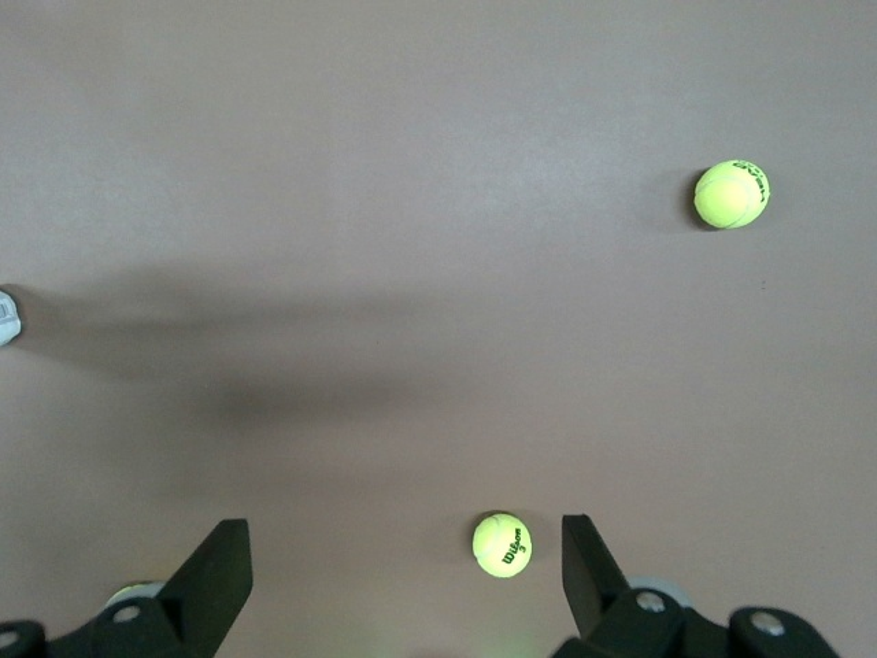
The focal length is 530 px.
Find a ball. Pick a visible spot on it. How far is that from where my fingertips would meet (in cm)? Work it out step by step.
Where the fingertips would meet: at (406, 524), depth: about 16.4 cm
Ball: at (732, 192), depth: about 50.8 cm
Ahead = object depth - fingertip depth = 50.8 - 16.4 = 34.4 cm
Right of the fingertips: about 29.2 cm
Down from the fingertips: about -19.4 cm
Distance = sqrt(ahead^2 + right^2 + down^2) = sqrt(34.4^2 + 29.2^2 + (-19.4)^2) = 49.1 cm
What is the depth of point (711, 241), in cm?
57.5
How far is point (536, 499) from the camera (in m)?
0.642
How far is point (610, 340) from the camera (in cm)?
60.0
